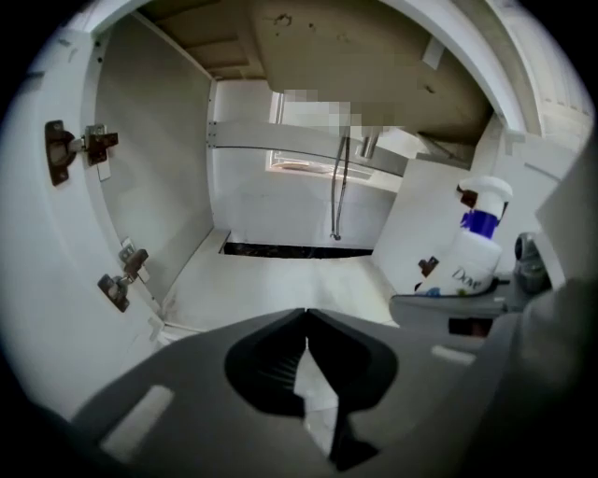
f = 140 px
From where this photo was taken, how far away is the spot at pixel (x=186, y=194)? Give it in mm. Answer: The depth of the spot at pixel (x=186, y=194) is 299 mm.
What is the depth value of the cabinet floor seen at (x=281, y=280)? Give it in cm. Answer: The camera is separated from the cabinet floor seen at (x=281, y=280) by 32.9 cm.
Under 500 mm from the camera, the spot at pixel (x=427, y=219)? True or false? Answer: true
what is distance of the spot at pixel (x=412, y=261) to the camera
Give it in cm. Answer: The spot at pixel (x=412, y=261) has a depth from the camera of 29.0 cm.
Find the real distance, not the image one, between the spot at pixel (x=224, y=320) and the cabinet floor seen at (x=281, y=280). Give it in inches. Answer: Measured point to point, the spot at pixel (x=224, y=320) and the cabinet floor seen at (x=281, y=280) are 6.0 in apart.
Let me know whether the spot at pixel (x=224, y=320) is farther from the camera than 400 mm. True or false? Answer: false
